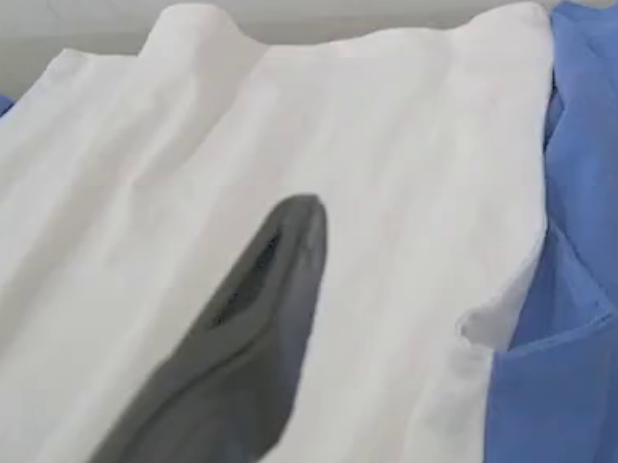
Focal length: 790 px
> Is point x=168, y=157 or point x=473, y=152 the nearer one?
Point x=473, y=152
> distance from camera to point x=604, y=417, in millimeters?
239 mm
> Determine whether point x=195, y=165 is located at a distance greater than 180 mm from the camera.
Yes
